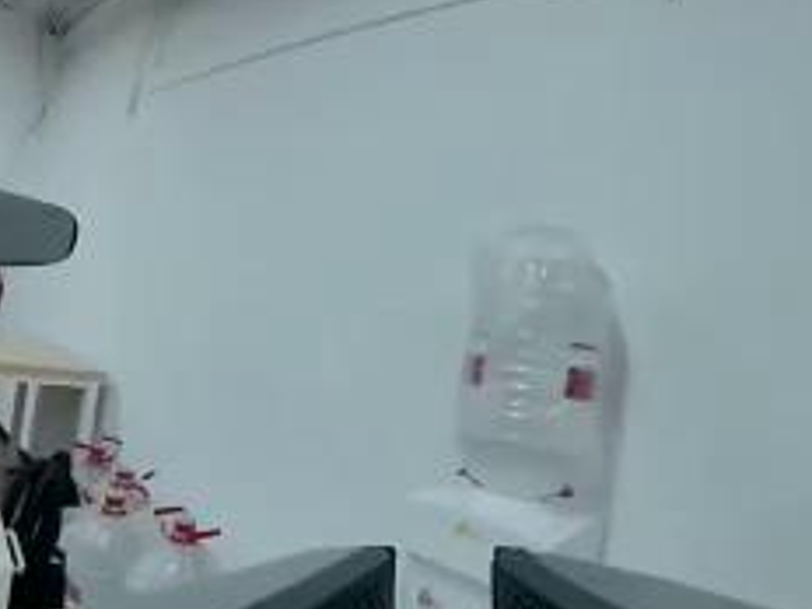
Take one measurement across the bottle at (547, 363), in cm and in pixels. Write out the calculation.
Real size ~ 23.6 cm
Edges: (467, 359), (603, 367)
Size in the image = sqrt((603 - 467)**2 + (367 - 359)**2) = 136 px
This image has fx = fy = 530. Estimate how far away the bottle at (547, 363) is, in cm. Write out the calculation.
Distance from the camera = focal length * real size / size in the image = 530 * 23.6 / 136 = 92.0 cm
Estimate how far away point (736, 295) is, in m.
0.927
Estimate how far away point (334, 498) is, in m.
1.326
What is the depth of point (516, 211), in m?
1.201
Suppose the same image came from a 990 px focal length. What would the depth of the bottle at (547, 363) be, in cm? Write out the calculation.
Distance from the camera = focal length * real size / size in the image = 990 * 23.6 / 136 = 171.8 cm
